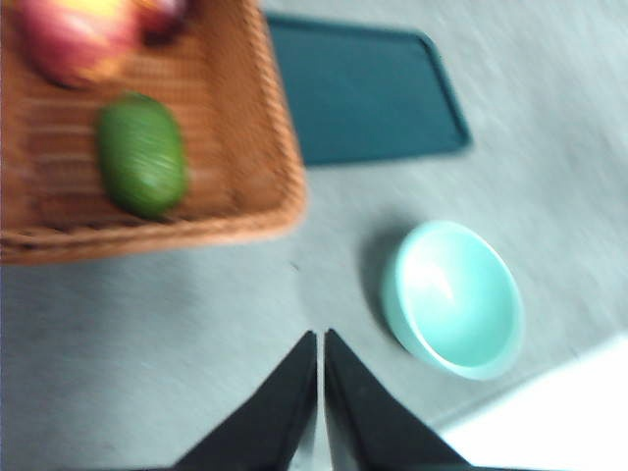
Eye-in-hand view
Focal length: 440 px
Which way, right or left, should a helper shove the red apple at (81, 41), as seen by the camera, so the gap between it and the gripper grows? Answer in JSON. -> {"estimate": "left"}
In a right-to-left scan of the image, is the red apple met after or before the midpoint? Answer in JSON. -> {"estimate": "after"}
